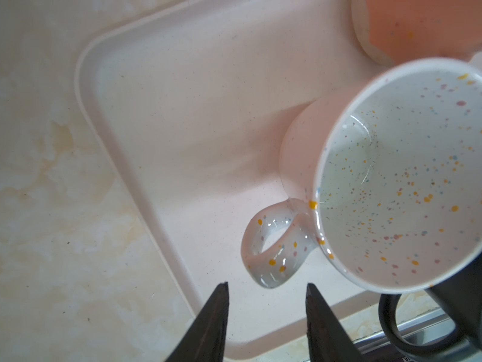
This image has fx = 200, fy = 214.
remaining stroke from the jaw tips to the tray at <195, 84> (meters) ... 0.098
required lateral move for the tray at <195, 84> ... left
lateral move to align with the white speckled cup at <354, 148> (meters; count left as positive) ... -0.072
